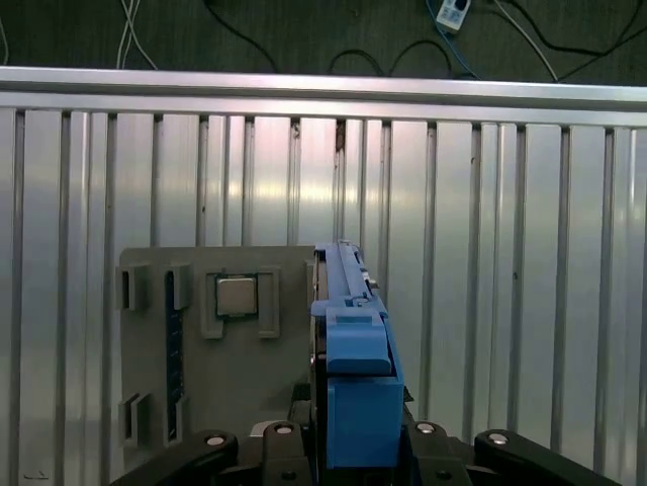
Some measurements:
As the crow flies, point x=151, y=444 to the processor chip at pixel x=238, y=296 is 14.7 cm.
Between the disk at pixel x=353, y=376 and point x=177, y=162, the more distant from the lens is point x=177, y=162.
In the real scene, point x=646, y=384 and the disk at pixel x=353, y=376 are separated by 38.3 cm, point to point.
